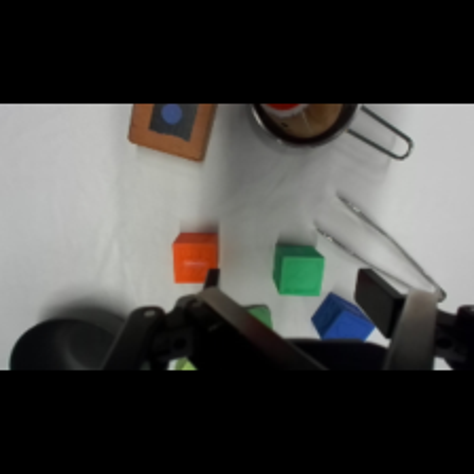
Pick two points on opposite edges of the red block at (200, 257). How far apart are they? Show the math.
True size ≈ 5.4 cm
Endpoints: (174, 257), (216, 257)
Size in the image = 216 − 174 = 42 px
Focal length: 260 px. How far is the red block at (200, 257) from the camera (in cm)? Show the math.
Depth = focal length × true size / size in the image = 260 × 5.4 / 42 = 33.4 cm
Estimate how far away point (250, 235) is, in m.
0.379
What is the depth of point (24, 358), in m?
0.377
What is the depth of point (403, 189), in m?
0.368
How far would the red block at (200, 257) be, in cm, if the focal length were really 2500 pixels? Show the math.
Depth = focal length × true size / size in the image = 2500 × 5.4 / 42 = 321.4 cm
